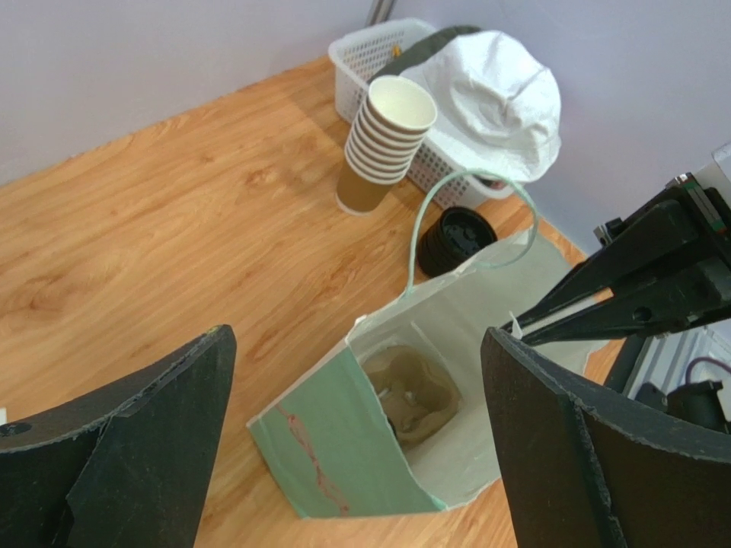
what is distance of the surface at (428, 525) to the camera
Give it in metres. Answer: 0.523 m
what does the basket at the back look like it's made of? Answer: it looks like it's made of white plastic.
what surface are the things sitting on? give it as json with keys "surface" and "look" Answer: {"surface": "table or countertop", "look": "light brown wood grain"}
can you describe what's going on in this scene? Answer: a gripper with dark jaws is over a wood-look surface, with an open paper bag between its jaws and something brownish inside the bag. another black gripper reaches in from the right, by the bag's edge. behind the bag are a stack of paper cups, some black lids and a white basket with cloth items in it.
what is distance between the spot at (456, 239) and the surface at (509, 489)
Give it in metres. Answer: 0.571 m
